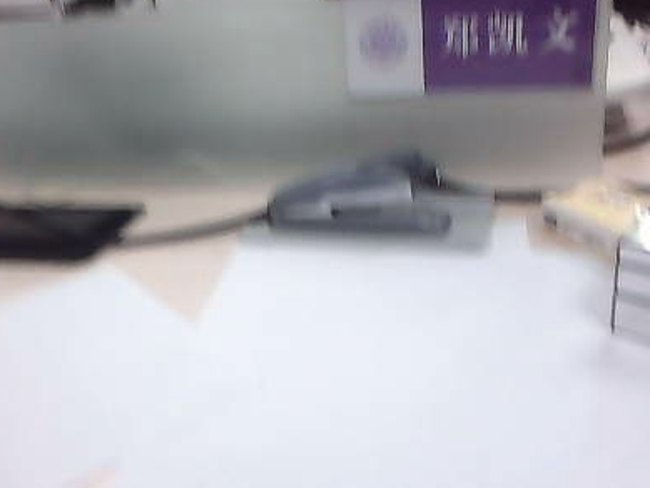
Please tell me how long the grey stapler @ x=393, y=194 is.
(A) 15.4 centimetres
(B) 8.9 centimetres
A
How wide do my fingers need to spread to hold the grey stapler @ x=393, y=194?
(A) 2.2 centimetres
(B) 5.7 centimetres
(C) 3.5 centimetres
B
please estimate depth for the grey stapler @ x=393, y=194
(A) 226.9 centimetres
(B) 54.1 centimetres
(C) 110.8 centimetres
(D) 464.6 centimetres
B
